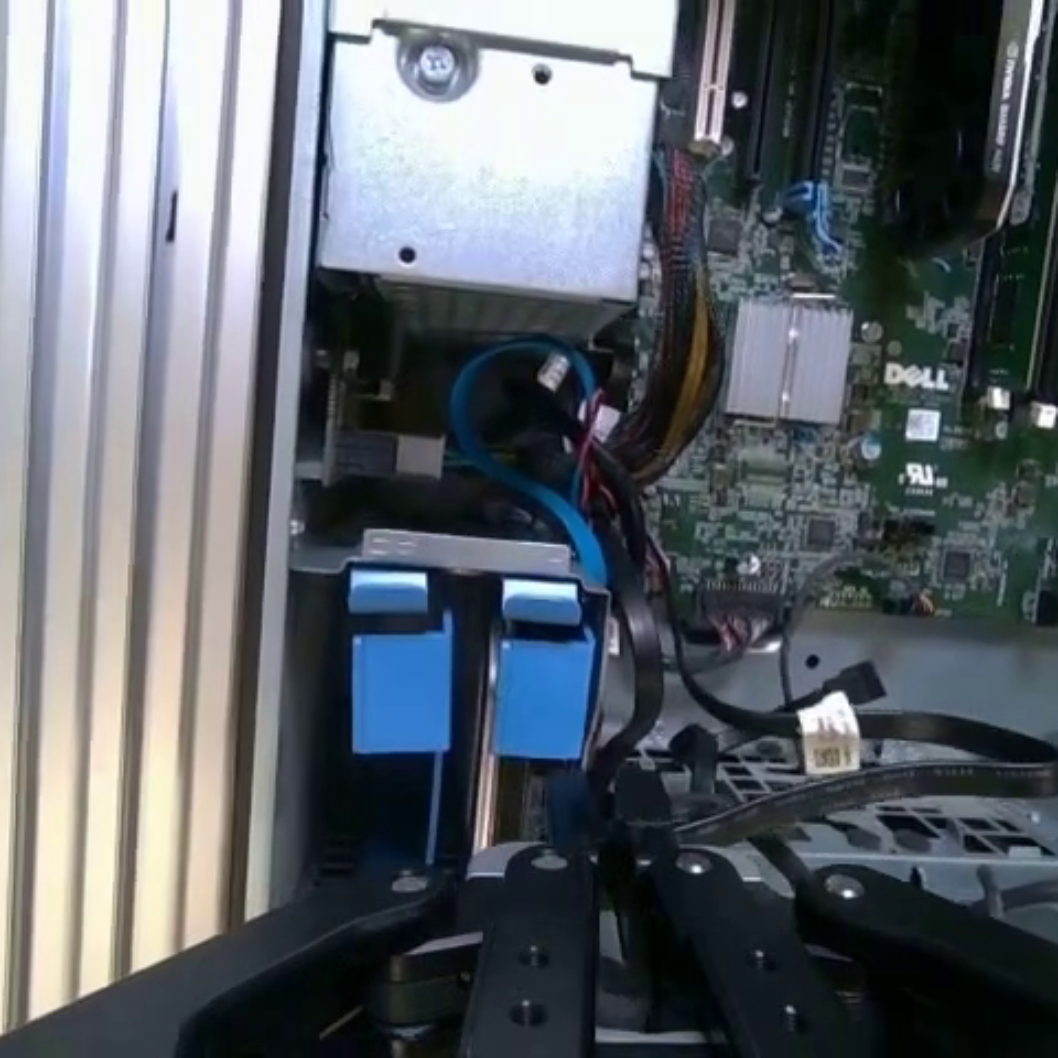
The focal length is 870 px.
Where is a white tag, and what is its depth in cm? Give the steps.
Pixel: (827, 730)
Edges: (800, 737), (858, 732)
Span in pixels = √((858 − 800)² + (737 − 732)²) = 58 px
Actual span ≈ 1.4 cm
Depth = focal length × actual span ÷ span in pixels = 870 × 1.4 ÷ 58 = 21.0 cm
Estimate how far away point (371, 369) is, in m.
0.207
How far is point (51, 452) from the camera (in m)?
0.320
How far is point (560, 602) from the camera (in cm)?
18.2
